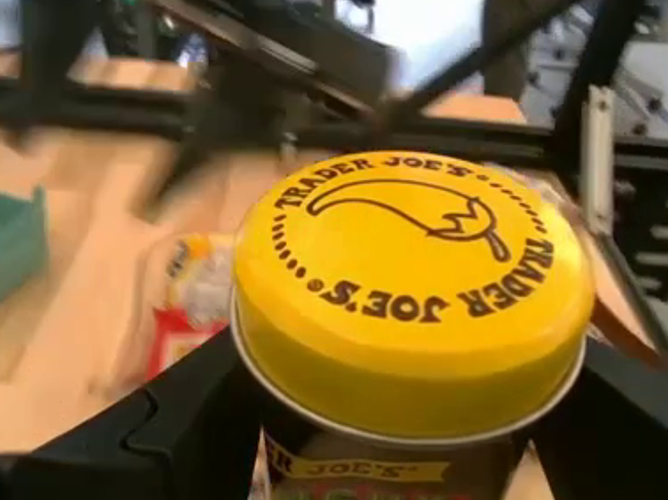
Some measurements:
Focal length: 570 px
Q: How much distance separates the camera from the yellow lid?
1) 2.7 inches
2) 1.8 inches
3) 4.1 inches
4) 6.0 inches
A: 1
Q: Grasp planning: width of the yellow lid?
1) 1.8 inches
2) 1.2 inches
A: 1
